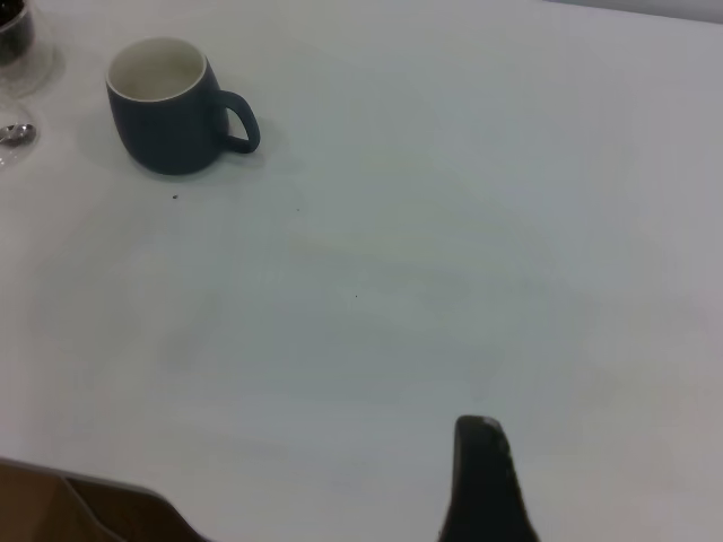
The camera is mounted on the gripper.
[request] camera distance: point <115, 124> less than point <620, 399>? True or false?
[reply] False
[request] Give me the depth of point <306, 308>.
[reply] Approx. 53.7 cm
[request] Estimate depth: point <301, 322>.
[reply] Approx. 53.0 cm
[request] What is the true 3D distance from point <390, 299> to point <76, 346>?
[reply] Approx. 24.1 cm
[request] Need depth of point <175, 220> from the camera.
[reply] Approx. 58.4 cm
